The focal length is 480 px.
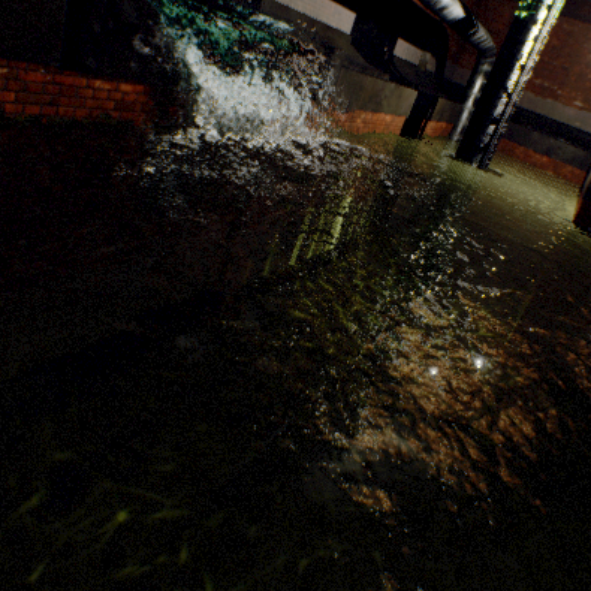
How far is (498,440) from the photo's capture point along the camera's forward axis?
28.7ft

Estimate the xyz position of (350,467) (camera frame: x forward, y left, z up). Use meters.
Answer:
(7.70, -0.92, -2.64)

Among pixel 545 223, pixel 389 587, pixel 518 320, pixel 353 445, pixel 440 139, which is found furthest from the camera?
pixel 545 223

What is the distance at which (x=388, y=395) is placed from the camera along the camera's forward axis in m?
9.21

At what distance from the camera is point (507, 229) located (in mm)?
18664

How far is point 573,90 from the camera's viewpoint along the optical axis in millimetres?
17696

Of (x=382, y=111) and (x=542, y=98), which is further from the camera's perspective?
(x=542, y=98)

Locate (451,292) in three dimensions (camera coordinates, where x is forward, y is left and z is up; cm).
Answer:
(1409, -477, 11)

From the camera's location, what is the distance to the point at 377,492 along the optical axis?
7446mm

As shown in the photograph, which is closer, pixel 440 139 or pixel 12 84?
pixel 12 84

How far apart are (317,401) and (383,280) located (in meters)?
5.40

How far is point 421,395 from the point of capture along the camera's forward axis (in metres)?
9.29

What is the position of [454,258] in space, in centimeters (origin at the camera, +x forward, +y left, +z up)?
(1699, -590, 140)

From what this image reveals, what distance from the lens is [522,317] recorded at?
9.85 metres

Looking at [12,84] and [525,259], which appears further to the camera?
[525,259]

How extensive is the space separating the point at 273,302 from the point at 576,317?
6.22 m

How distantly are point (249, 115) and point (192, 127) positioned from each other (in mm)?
1424

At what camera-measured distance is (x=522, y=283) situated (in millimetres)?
15004

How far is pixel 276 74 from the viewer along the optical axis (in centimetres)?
696

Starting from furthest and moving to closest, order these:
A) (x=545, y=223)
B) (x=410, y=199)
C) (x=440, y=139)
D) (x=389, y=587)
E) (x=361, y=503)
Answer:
(x=545, y=223), (x=410, y=199), (x=440, y=139), (x=361, y=503), (x=389, y=587)

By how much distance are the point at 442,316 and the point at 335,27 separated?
786cm

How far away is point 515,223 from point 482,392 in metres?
11.4

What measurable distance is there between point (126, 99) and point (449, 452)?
7.34 metres
